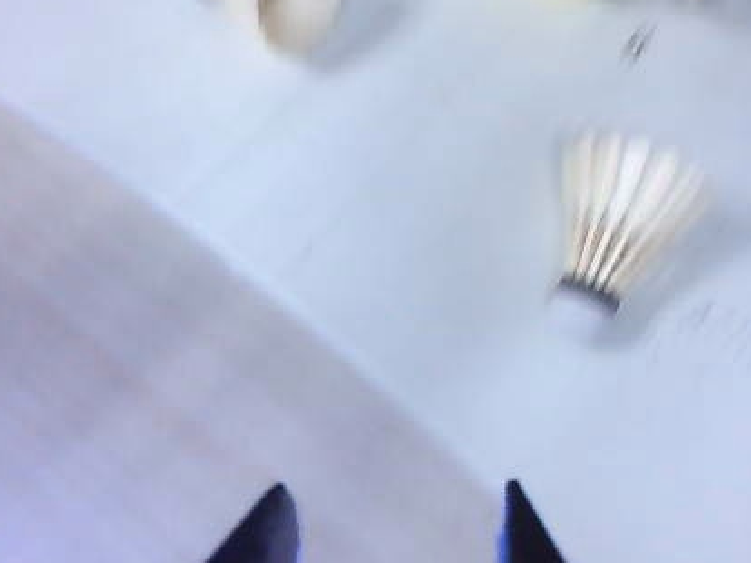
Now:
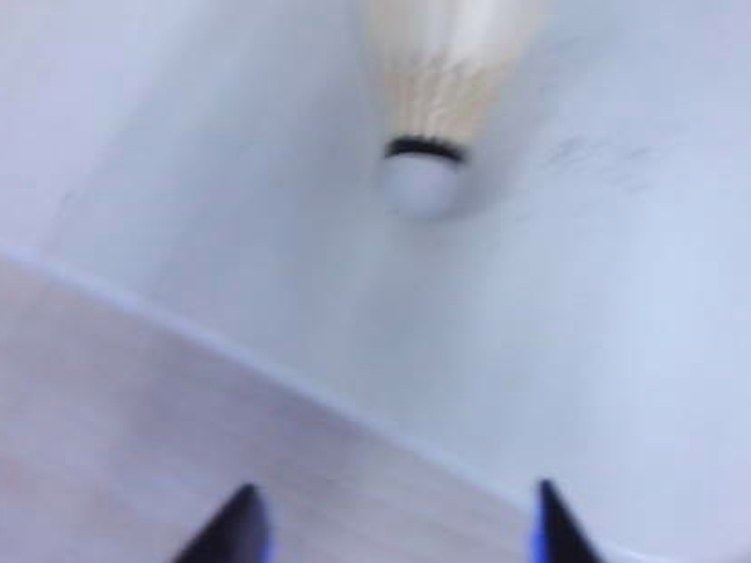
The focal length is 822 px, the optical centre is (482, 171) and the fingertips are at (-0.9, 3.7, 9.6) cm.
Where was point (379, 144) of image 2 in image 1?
[555, 273]
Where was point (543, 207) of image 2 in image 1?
[670, 359]
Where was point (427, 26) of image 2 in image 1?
[616, 194]
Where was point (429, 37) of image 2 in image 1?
[615, 203]
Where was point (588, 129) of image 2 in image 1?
[724, 301]
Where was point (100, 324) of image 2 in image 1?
[299, 348]
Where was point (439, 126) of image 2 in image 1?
[605, 273]
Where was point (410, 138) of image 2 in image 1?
[580, 277]
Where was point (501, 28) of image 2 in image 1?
[672, 209]
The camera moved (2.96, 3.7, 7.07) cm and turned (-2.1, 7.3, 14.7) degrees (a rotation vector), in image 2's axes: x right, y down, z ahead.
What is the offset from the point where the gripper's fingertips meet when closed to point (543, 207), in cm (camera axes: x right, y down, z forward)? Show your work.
Match in image 1: (670, 359)
Lens distortion: small
Without the rotation = (670, 359) rotated by (2.1, -7.3, -14.7) degrees = (599, 285)
Parallax in y = 285 - 207 = 78 px
Pixels from centre = 285 - 171 = 114 px
Depth = (focal length * move down - pixels from centre * move ahead) / parallax = (822 * 3.7 - 114 * 7.07) / 78 = (3041.4 - 805.98) / 78 = 2235.42 / 78 = 28.7 cm
Right of the camera = (x - centre x) * depth / focal length = (543 - 482) * 28.7 / 822 = 2.1 cm
Down from the camera = (y - centre y) * depth / focal length = (207 - 171) * 28.7 / 822 = 1.3 cm
From the fingertips = (right, down, depth) - fingertips = (2.1, 1.3, 28.7) - (-0.9, 3.7, 9.6) = (3.0, -2.4, 19.1) cm
Between the fingers? no
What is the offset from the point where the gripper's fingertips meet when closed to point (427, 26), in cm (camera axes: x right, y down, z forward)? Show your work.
Match in image 1: (616, 194)
Lens distortion: small
Without the rotation = (616, 194) rotated by (2.1, -7.3, -14.7) degrees = (509, 143)
Parallax in y = 143 - 26 = 117 px
Pixels from centre = 143 - 171 = -28 px
Depth = (focal length * move down - pixels from centre * move ahead) / parallax = (822 * 3.7 - (-28) * 7.07) / 117 = (3041.4 - (-197.96)) / 117 = 3239.36 / 117 = 27.7 cm
Right of the camera = (x - centre x) * depth / focal length = (427 - 482) * 27.7 / 822 = -1.9 cm
Down from the camera = (y - centre y) * depth / focal length = (26 - 171) * 27.7 / 822 = -4.9 cm
From the fingertips = (right, down, depth) - fingertips = (-1.9, -4.9, 27.7) - (-0.9, 3.7, 9.6) = (-1.0, -8.6, 18.1) cm
Between the fingers? no
